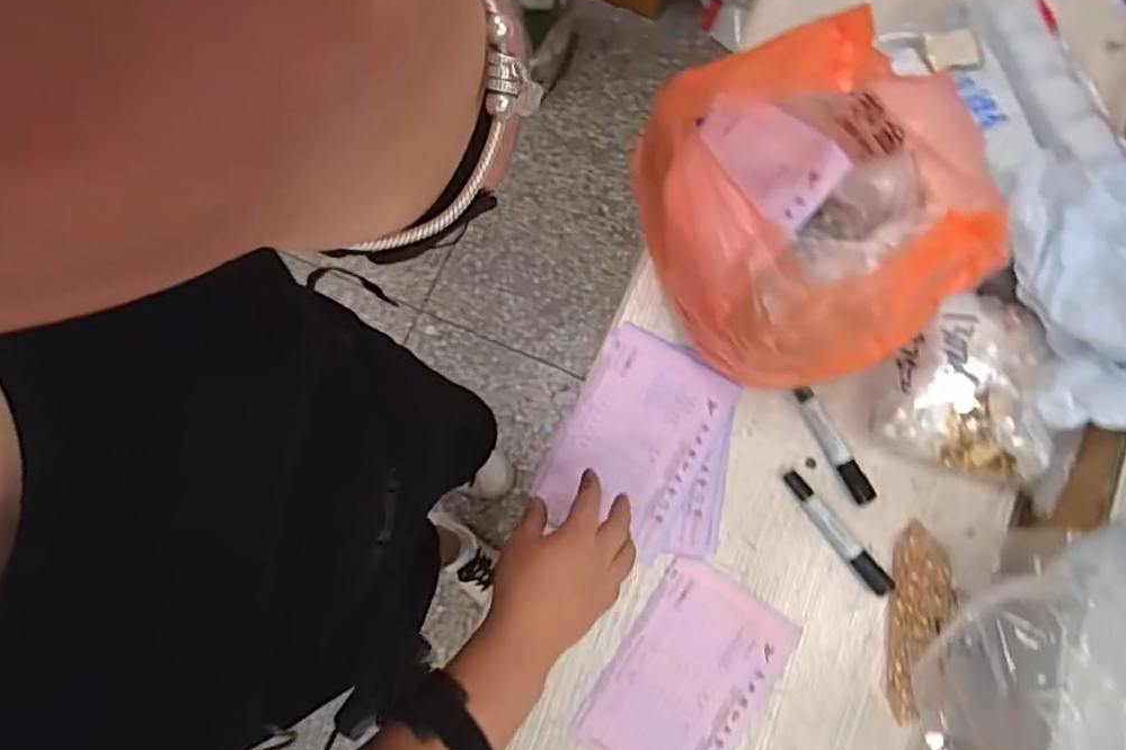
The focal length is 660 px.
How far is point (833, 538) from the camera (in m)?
0.617
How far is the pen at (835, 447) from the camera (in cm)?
63.9
